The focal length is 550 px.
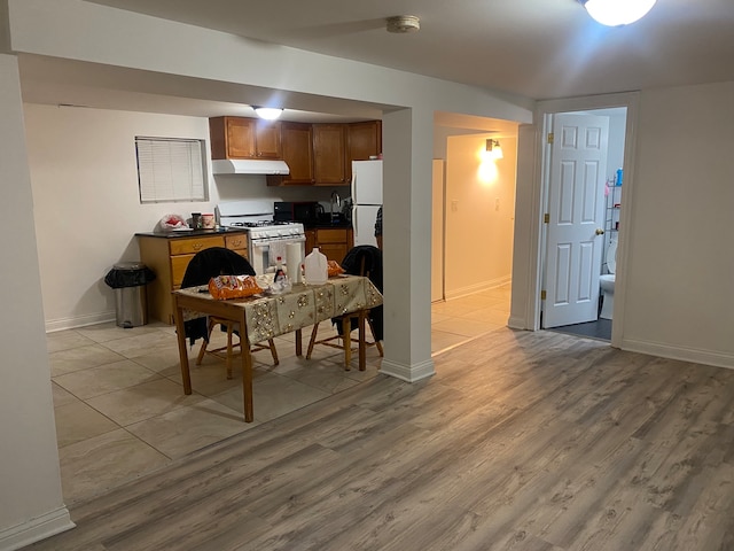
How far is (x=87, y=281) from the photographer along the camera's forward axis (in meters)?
5.57

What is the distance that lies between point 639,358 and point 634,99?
206 centimetres

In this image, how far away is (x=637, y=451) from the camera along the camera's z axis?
290 cm

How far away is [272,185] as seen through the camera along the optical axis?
6.92 metres

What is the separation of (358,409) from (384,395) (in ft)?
0.90

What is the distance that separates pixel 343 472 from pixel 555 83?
122 inches

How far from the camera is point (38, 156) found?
5133 millimetres

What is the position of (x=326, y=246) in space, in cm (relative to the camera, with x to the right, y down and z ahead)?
(-51, -37, 686)

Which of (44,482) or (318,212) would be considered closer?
(44,482)

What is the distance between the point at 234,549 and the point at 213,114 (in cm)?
483

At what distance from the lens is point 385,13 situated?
2.34 m

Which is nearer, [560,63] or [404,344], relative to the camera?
[560,63]

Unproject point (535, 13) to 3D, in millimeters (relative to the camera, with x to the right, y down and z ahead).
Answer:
(708, -1104, 2305)

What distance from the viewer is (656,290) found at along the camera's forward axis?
442 cm

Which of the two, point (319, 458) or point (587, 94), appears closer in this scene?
point (319, 458)

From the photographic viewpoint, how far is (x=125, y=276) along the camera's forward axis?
540cm

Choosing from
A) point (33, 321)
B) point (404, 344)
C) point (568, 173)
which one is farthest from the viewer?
point (568, 173)

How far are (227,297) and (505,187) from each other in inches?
196

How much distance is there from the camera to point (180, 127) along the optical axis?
6.03 m

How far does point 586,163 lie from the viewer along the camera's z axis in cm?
513

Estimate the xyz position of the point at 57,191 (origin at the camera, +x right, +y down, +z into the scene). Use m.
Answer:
(-2.98, -0.81, 5.28)

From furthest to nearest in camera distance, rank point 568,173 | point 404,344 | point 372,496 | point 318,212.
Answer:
point 318,212
point 568,173
point 404,344
point 372,496

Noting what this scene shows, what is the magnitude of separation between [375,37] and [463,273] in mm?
4469
